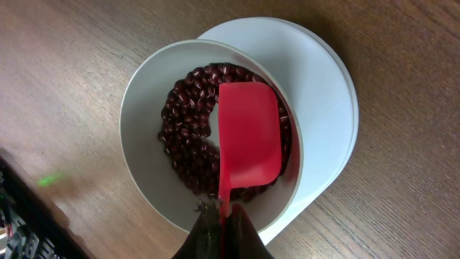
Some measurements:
[request] Aligning with the red scoop. Lateral correction? Vertical correction?
[reply] Right 11 mm, then up 19 mm
[request] Aligning with the white bowl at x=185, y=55. Lateral correction? Vertical correction?
A. right 26 mm, then up 53 mm
B. left 26 mm, then down 53 mm
C. right 26 mm, then down 53 mm
D. left 26 mm, then up 53 mm
[reply] D. left 26 mm, then up 53 mm
[request] How far forward is the white bowl, measured from the fingertips along where the gripper points?
A. 39 mm
B. 76 mm
[reply] B. 76 mm
